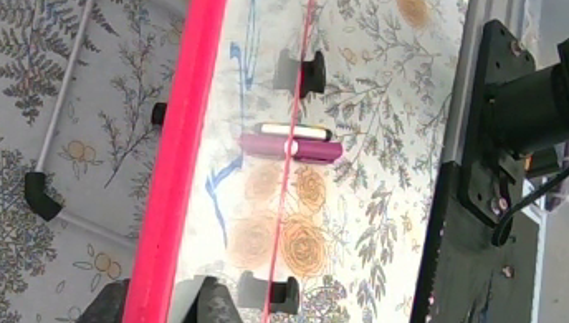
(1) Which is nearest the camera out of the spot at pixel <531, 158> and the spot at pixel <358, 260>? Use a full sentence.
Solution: Comparing how far the spot at pixel <531, 158> and the spot at pixel <358, 260> are from the camera, the nearer is the spot at pixel <358, 260>.
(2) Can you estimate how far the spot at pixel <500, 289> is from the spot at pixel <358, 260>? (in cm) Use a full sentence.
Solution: The straight-line distance between the spot at pixel <358, 260> and the spot at pixel <500, 289> is 16.1 centimeters.
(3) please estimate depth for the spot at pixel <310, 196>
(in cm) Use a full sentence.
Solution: Measured from the camera, the spot at pixel <310, 196> is 47.8 centimeters away.
